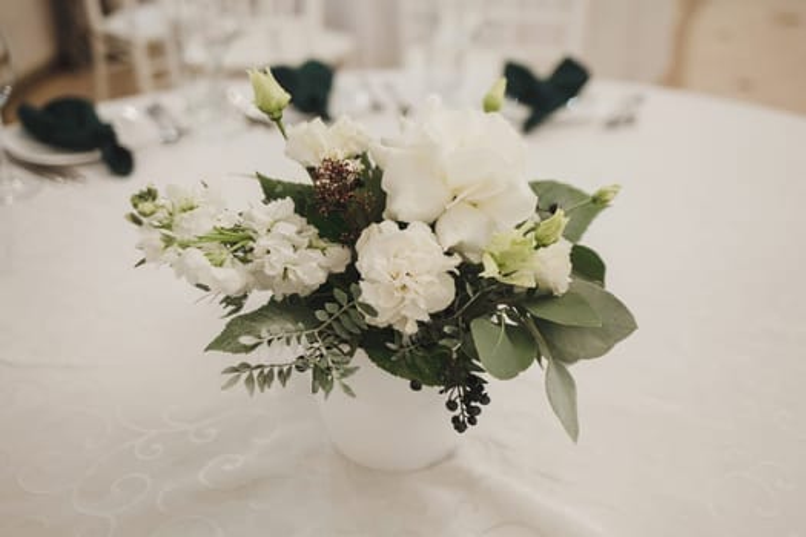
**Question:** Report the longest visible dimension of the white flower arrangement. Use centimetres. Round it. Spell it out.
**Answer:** Forty-one centimetres.

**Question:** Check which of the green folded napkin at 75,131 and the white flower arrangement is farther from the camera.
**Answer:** The green folded napkin.

